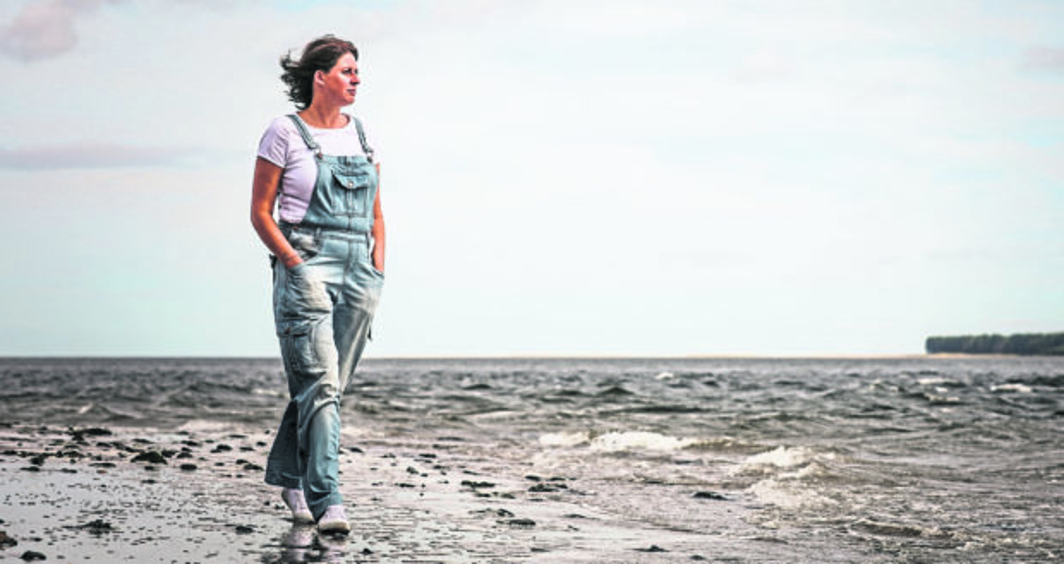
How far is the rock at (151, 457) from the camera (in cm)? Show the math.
Edges: (132, 457), (167, 461)
True span ≈ 35.1 cm
Apparent span = √((167 − 132)² + (461 − 457)²) = 35 px
Focal length ≈ 970 px
Depth = focal length × true span ÷ apparent span = 970 × 35.1 ÷ 35 = 972.8 cm
